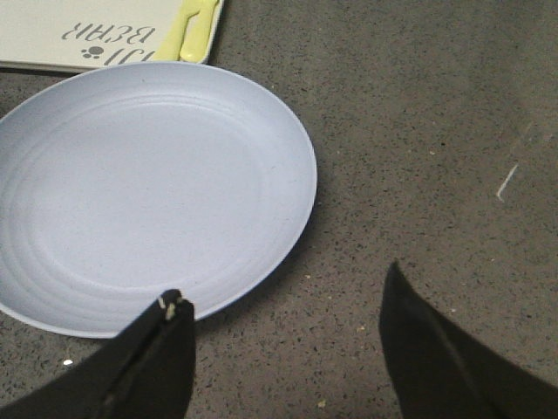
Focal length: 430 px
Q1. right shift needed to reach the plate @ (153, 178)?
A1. No

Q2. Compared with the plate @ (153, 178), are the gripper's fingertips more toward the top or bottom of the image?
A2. Bottom

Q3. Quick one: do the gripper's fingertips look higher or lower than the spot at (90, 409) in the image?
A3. Higher

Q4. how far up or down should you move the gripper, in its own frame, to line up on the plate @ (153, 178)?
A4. 0.025 m down

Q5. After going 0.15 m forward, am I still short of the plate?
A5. Yes

